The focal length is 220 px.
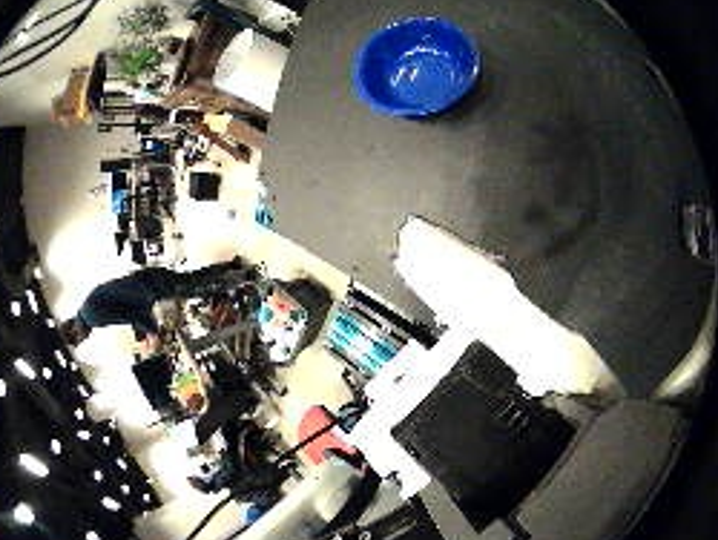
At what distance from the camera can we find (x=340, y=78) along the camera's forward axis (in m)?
0.341

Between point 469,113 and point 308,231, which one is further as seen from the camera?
point 308,231

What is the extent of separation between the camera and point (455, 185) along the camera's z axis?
288mm

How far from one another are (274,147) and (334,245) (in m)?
0.287

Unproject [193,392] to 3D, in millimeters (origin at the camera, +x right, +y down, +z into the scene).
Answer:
(-1256, 971, 1280)

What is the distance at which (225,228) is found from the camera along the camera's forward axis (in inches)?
88.39

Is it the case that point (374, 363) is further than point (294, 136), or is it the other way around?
point (374, 363)

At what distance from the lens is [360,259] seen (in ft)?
1.268

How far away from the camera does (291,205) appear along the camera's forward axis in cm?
45.1

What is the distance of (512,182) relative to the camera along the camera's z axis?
0.248 metres

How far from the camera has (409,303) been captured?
35.3 centimetres

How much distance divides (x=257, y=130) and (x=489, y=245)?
1.756 metres

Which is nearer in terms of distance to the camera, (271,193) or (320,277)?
(271,193)

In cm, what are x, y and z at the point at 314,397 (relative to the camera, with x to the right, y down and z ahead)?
(-41.6, 130.6, 202.5)

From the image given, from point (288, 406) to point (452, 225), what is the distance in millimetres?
2816

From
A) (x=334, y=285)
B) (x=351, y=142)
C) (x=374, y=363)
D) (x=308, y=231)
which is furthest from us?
(x=334, y=285)

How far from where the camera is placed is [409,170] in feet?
1.043

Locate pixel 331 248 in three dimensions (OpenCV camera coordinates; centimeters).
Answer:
(-5.0, -4.1, 41.5)

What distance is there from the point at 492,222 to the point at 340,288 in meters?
1.298

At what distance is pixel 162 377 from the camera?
145.4 cm

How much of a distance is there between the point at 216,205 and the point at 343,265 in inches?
104.19

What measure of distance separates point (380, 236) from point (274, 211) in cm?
27.2

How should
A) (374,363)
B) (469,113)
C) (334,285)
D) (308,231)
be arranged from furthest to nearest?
(334,285) → (374,363) → (308,231) → (469,113)
